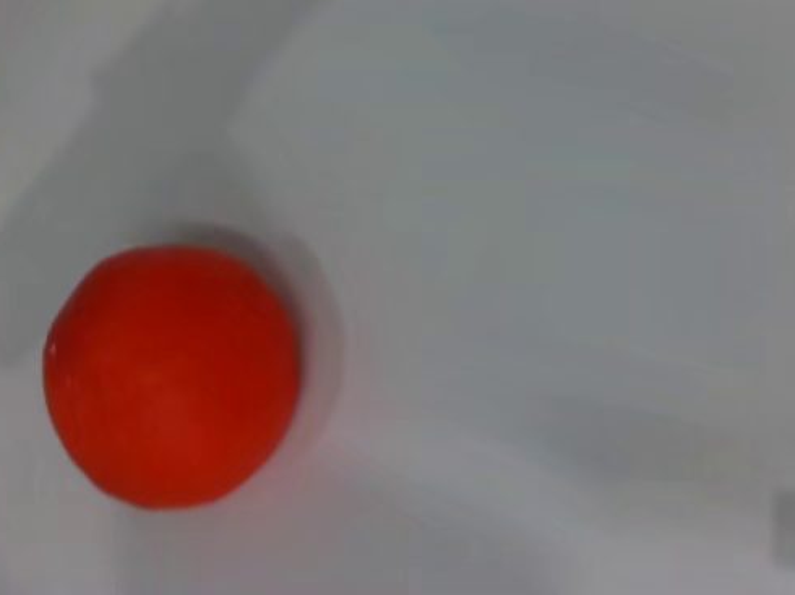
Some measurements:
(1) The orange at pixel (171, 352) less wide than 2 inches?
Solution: no
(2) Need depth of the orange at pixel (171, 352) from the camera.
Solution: 11.2 inches
